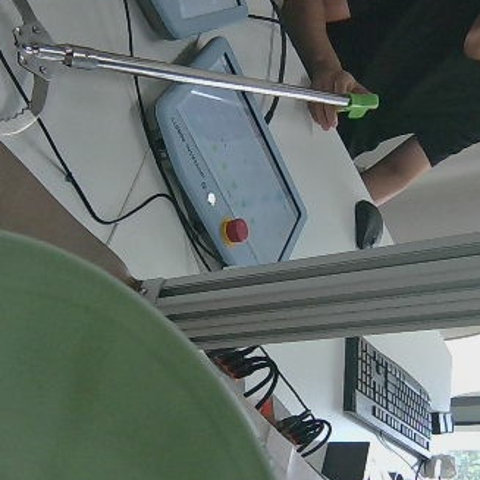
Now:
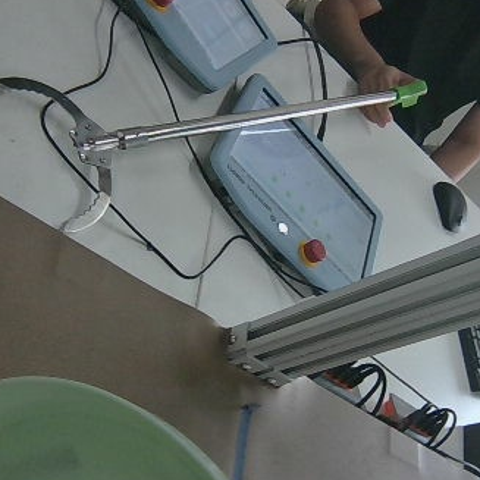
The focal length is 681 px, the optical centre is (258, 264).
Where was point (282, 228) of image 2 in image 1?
[211, 198]
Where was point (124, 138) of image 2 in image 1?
[71, 54]
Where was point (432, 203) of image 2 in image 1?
[352, 218]
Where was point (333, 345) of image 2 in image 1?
[250, 321]
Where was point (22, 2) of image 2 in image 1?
out of view
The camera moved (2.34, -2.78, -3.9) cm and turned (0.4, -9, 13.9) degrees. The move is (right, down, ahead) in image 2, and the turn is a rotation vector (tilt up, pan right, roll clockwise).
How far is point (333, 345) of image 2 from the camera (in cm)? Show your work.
Same point in image 1: (250, 321)
Lens distortion: small
With the camera's turn undone = (250, 321) rotated by (-0.4, 9, -13.9) degrees = (371, 314)
Disparity in x = 371 − 333 = 38 px
Pixels from centre = 371 − 258 = 113 px
Depth = (focal length × move right − pixels from centre × move ahead) ÷ disparity = (681 × 2.34 − 113 × (-3.9)) ÷ 38 = (1593.54 − (-440.7)) ÷ 38 = 2034.24 ÷ 38 = 53.5 cm
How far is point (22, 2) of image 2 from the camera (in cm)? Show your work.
Same point in image 1: out of view, so can't triangulate
Depth by eye ≈ 70.5 cm
